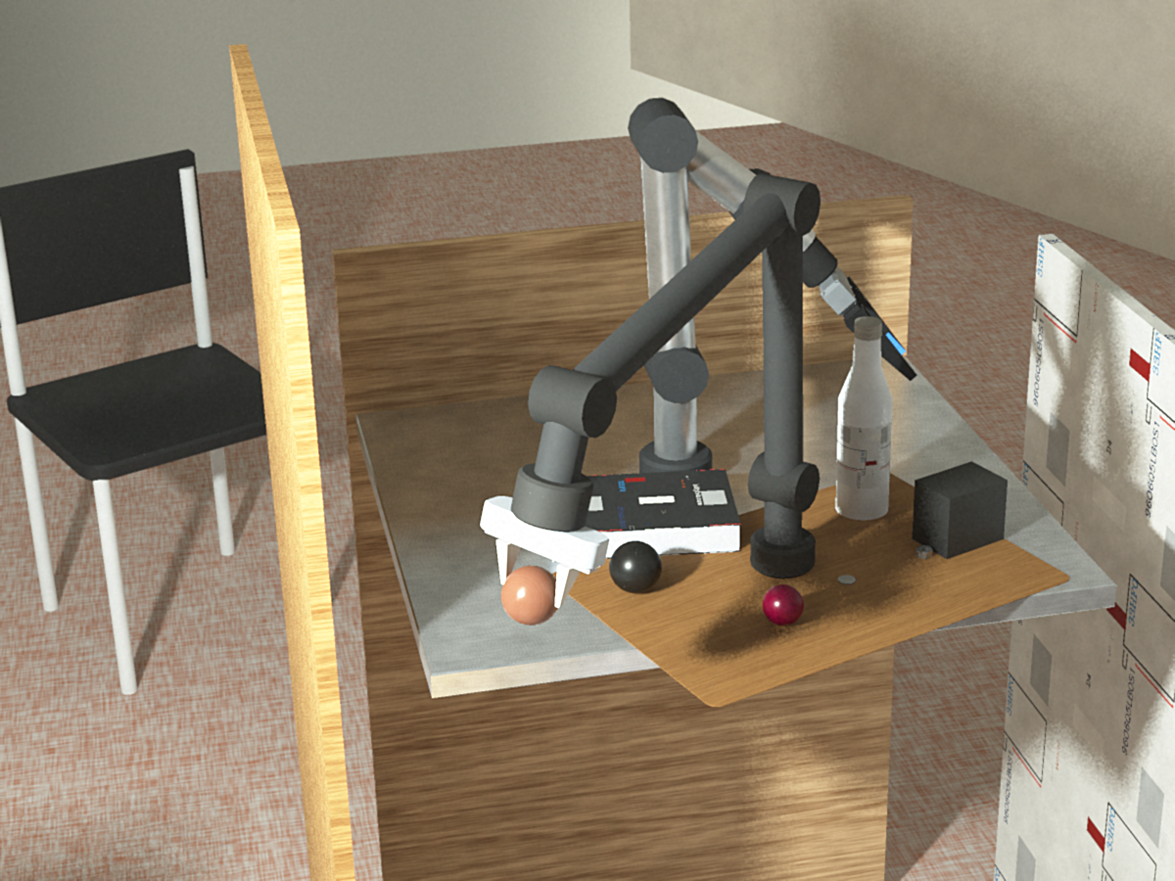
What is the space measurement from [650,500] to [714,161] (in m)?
0.387

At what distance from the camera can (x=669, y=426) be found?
2473 mm

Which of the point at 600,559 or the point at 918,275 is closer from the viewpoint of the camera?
the point at 600,559

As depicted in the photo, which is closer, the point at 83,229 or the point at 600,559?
the point at 600,559

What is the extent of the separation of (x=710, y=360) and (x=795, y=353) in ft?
2.051

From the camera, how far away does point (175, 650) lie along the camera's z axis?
157.11 inches

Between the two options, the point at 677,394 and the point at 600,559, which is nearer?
the point at 600,559

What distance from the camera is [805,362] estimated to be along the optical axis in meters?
2.847

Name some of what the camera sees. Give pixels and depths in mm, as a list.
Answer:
- book [667, 511]: 2373 mm
- bottle [865, 429]: 2367 mm

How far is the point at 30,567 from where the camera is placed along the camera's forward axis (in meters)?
4.305

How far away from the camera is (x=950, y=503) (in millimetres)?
2296

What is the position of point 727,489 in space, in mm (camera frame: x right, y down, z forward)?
(159, 56, 2418)

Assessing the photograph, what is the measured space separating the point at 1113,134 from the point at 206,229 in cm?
257.9

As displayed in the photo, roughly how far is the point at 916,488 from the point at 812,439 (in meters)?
0.294

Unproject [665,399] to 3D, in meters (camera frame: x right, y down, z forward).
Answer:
(0.090, -0.047, 2.443)

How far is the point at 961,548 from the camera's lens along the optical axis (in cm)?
233.1

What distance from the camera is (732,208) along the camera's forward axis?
2415mm

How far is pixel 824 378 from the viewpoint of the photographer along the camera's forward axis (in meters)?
2.785
